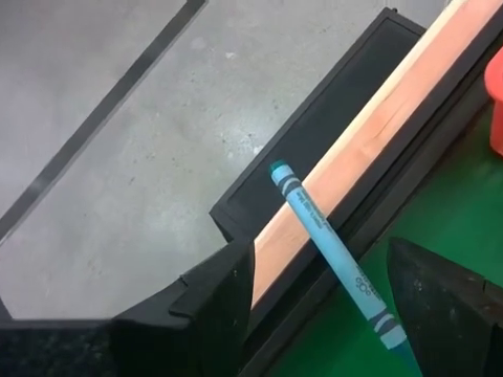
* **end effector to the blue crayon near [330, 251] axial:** 1.5 cm
